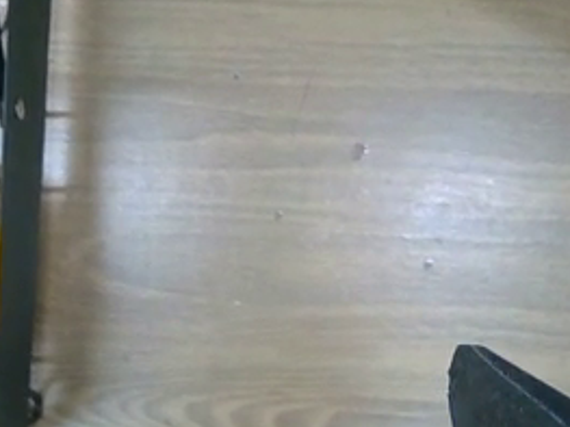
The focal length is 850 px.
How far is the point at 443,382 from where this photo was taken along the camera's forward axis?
1.260ft

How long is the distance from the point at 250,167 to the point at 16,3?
0.125 metres

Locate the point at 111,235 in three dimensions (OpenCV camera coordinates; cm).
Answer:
(-8.2, 1.0, 39.9)

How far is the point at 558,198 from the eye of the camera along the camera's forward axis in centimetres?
38.7

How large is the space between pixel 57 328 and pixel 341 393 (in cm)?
13.7

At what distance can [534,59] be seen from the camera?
1.287 ft

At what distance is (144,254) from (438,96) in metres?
0.154

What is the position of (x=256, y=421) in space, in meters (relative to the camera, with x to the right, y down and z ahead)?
(-0.013, 0.096, 0.388)

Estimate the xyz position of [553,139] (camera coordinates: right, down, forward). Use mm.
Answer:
(120, -33, 389)

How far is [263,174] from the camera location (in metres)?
0.396

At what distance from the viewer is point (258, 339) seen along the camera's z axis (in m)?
0.391

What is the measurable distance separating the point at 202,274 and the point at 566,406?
29.3cm

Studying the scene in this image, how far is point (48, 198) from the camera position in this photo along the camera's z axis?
1.318 feet

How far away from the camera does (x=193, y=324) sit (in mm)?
393

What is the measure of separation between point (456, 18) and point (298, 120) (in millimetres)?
85

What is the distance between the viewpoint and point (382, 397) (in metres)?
0.385

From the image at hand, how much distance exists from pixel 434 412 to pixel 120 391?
0.476ft

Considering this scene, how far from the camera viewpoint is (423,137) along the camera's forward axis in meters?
0.393
